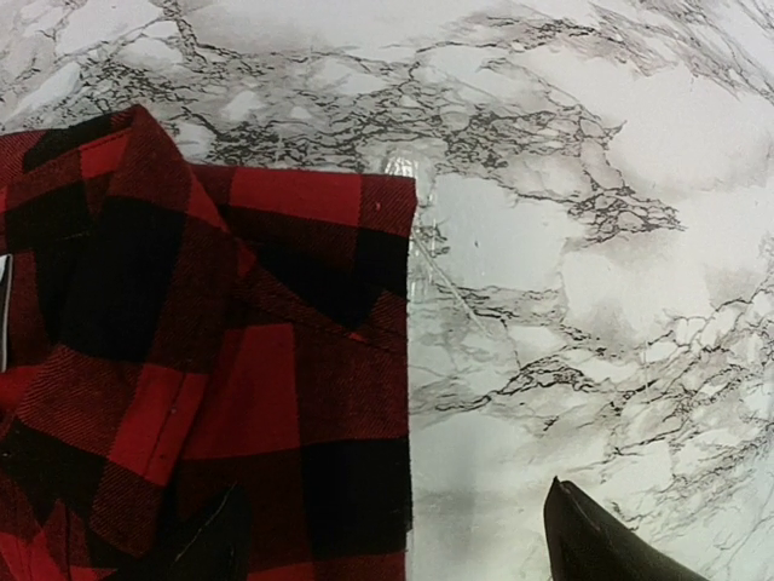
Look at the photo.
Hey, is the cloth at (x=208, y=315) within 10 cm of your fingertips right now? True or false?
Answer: true
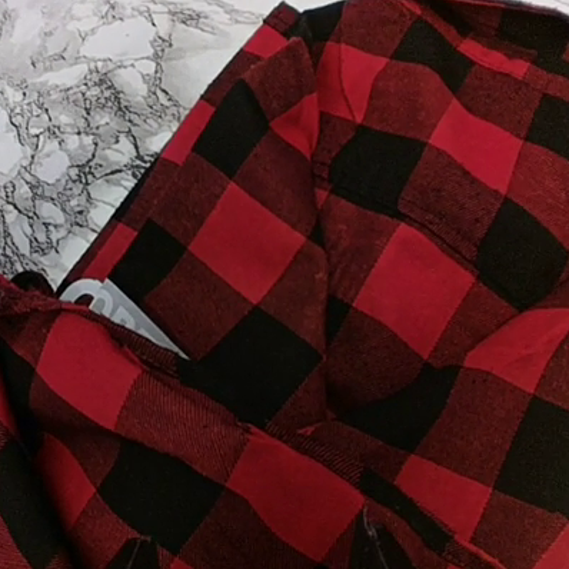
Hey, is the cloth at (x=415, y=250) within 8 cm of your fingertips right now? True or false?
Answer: false
